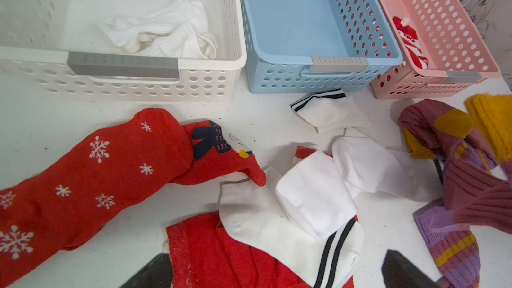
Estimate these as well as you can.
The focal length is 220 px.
### How far is the red snowflake sock at column 43, row 216 beyond where the jaws currently end, along the gripper axis? Use millimeters.
Measured along the approach axis, the fingertips are short of the red snowflake sock at column 43, row 216 by 77 mm.

### How far away from the fingertips is the white sock at column 258, row 224? Use millimeters.
The straight-line distance between the gripper tips and the white sock at column 258, row 224 is 139 mm.

### What lateral offset do the fingertips have to make up to be aligned with the red snowflake sock at column 43, row 216? Use millimeters.
In the left-right direction, the red snowflake sock at column 43, row 216 is displaced from the claw by 203 mm to the left.

